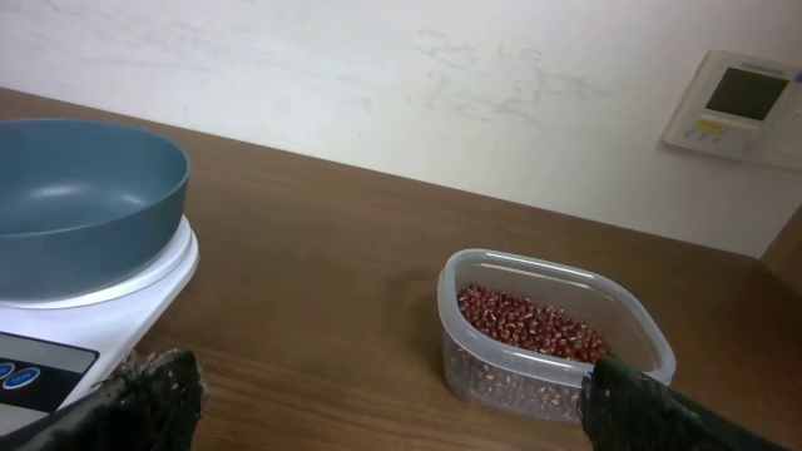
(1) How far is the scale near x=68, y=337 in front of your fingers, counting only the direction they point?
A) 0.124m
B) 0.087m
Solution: A
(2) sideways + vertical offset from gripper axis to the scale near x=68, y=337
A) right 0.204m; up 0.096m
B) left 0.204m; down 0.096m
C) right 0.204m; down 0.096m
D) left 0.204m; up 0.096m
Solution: B
